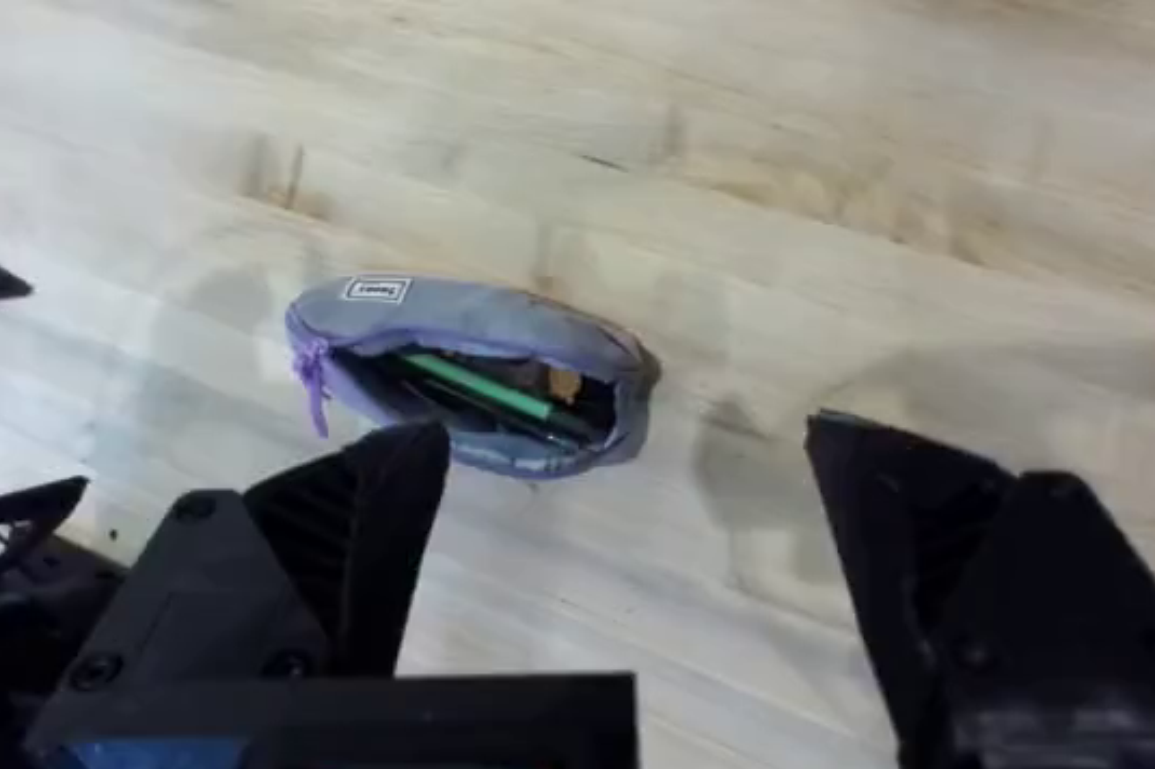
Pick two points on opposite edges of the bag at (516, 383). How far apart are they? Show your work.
True span ≈ 21.5 cm
Edges: (289, 335), (648, 411)
Span in the image = √((648 − 289)² + (411 − 335)²) = 367 px
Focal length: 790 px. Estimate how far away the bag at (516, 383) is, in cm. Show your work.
Depth = focal length × true span / span in the image = 790 × 21.5 / 367 = 46.3 cm
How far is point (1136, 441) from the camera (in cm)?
42.6
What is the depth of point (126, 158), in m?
0.590
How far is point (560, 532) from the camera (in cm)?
50.6
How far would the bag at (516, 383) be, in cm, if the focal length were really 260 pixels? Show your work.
Depth = focal length × true span / span in the image = 260 × 21.5 / 367 = 15.2 cm
